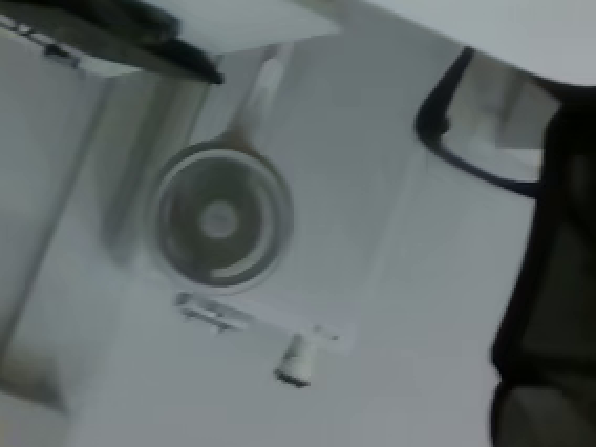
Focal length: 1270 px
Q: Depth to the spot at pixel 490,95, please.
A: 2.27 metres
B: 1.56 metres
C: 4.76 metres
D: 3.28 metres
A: A
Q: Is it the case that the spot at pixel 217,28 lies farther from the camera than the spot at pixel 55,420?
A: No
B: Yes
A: A
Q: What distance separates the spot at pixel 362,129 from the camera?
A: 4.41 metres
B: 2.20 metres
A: B
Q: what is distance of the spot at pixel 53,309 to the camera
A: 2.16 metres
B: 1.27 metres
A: A
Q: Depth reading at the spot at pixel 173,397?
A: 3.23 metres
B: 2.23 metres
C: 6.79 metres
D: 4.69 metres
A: B
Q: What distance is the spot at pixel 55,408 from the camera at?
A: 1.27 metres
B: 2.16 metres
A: B
